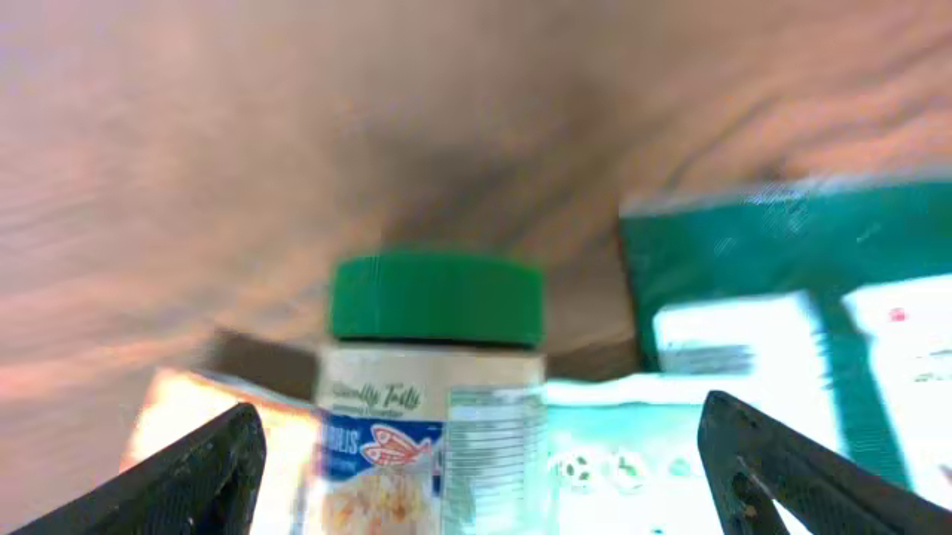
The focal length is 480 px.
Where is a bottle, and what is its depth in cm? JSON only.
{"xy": [432, 462], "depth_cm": 10.7}
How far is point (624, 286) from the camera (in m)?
0.186
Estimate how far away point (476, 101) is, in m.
0.200
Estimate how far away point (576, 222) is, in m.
0.190
